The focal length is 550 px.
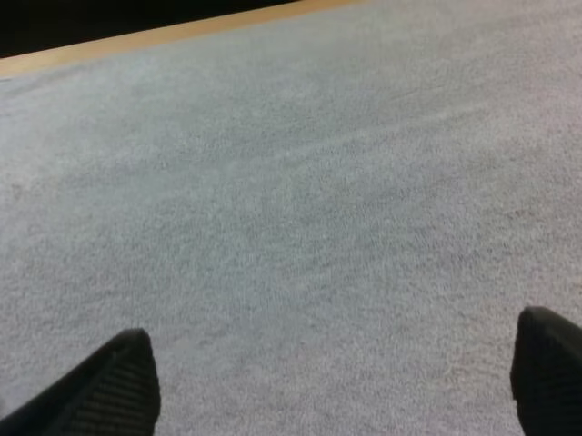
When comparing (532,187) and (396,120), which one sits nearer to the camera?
(532,187)

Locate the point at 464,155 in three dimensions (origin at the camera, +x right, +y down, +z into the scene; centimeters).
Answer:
(14.0, -6.3, 48.3)

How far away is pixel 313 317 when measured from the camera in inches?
15.15

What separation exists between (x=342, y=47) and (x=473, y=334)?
40.1cm

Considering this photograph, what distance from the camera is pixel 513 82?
0.549m

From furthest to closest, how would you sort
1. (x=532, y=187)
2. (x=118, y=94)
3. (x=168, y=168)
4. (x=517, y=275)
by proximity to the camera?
(x=118, y=94), (x=168, y=168), (x=532, y=187), (x=517, y=275)

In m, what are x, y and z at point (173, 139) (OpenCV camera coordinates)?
(-0.130, -0.089, 0.556)

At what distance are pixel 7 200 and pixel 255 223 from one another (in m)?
0.243

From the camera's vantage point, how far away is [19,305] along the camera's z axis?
1.392 feet

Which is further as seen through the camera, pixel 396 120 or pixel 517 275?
pixel 396 120

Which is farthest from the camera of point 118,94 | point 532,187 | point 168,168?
point 118,94

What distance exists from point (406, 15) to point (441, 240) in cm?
37.0

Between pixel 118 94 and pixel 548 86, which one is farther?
pixel 118 94

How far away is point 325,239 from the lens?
1.425 ft

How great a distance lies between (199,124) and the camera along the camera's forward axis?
570mm

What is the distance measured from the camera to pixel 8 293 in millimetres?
434

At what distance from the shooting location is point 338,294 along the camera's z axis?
0.396 metres

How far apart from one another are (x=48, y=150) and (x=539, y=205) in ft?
1.538

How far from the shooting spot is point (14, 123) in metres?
0.617

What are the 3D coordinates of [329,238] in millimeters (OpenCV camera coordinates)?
(21, 8, 435)

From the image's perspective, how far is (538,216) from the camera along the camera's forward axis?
1.401ft

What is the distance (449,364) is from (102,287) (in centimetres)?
26.1

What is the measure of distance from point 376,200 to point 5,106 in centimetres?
46.4
